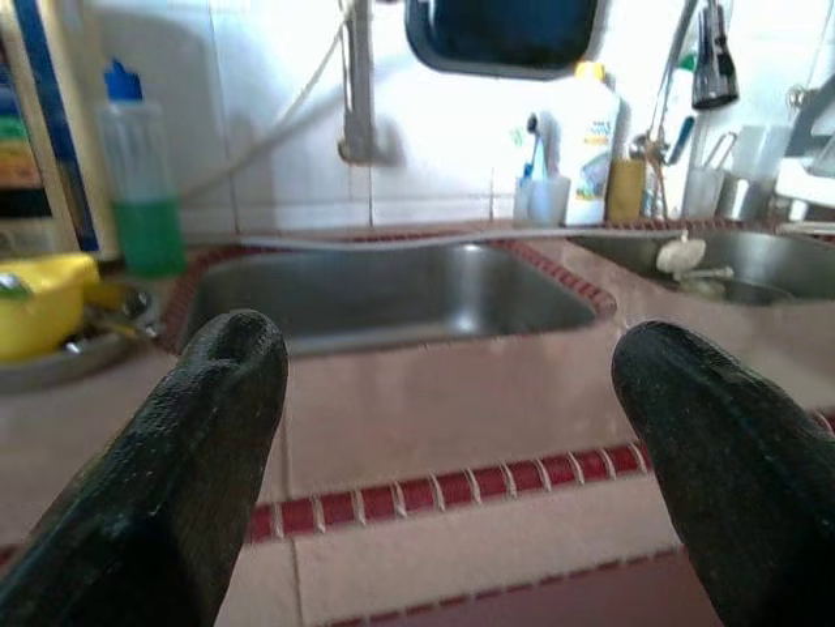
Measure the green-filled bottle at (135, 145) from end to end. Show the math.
Physical size ~ 19.9 cm
Opposite edges: (123, 67), (156, 277)
Size in the image = sqrt((156 - 123)**2 + (277 - 67)**2) = 213 px
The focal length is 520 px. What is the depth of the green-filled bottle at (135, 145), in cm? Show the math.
Depth = focal length * physical size / size in the image = 520 * 19.9 / 213 = 48.6 cm
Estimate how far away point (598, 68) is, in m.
0.712
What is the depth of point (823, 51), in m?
0.839
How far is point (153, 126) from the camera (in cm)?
49.2
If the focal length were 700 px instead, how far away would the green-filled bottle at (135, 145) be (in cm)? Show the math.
Depth = focal length * physical size / size in the image = 700 * 19.9 / 213 = 65.4 cm
